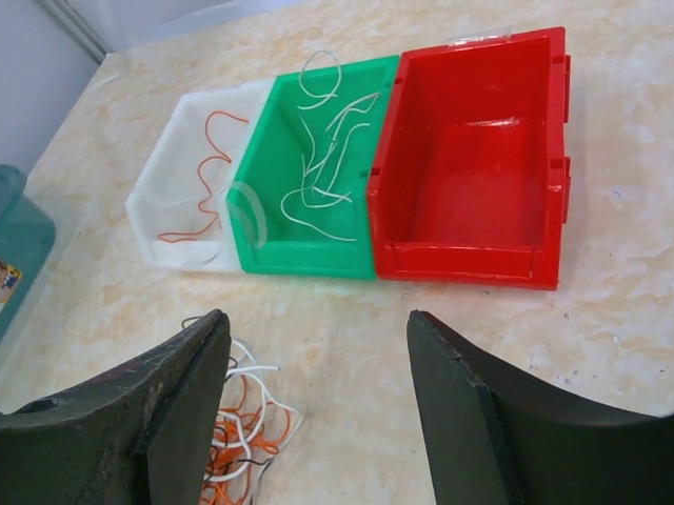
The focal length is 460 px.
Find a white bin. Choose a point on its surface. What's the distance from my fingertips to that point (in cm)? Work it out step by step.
Where the fingertips would meet: pixel (319, 318), depth ≈ 14.9 cm
White bin: pixel (169, 218), depth ≈ 45.5 cm
Forward = object depth − fingertip depth = 45.5 − 14.9 = 30.6 cm
Right of the fingertips ≈ -15.9 cm
Down from the fingertips ≈ -5.8 cm
Distance = √(forward² + right² + down²) = √(30.6² + (-15.9)² + (-5.8)²) = 35.0 cm
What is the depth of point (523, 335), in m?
0.300
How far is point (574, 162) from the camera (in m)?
0.348
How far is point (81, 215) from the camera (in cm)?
59.5
